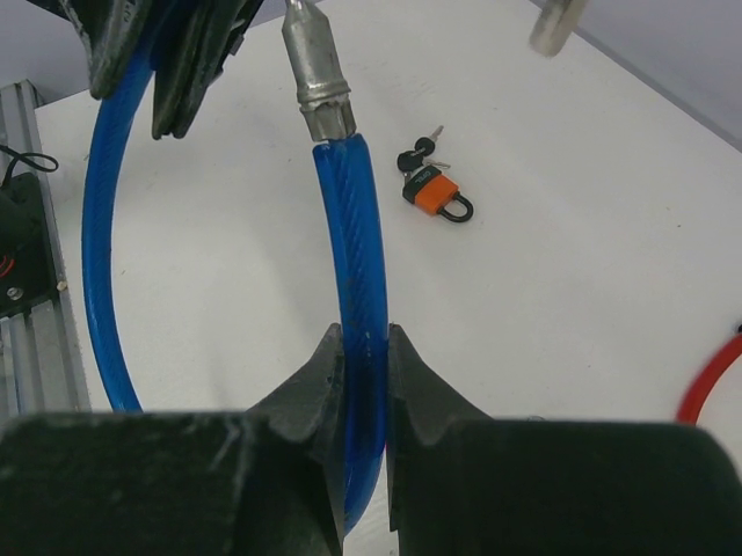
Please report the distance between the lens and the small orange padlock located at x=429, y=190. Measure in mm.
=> approximately 465 millimeters
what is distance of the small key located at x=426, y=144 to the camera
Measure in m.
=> approximately 0.519 meters
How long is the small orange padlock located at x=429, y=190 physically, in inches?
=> approximately 2.8 inches
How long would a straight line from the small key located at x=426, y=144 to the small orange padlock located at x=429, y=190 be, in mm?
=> approximately 85 millimeters
